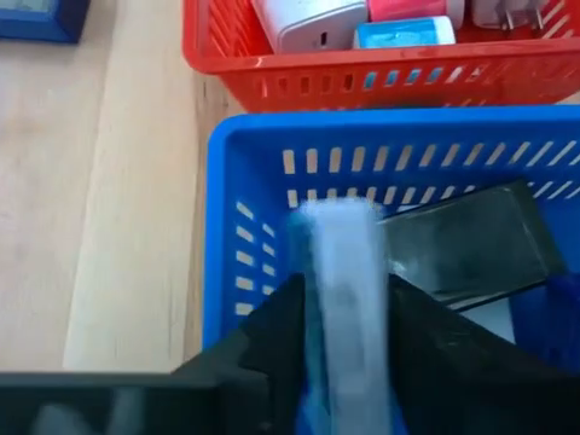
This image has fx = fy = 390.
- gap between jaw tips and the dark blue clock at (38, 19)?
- ~0.173 m
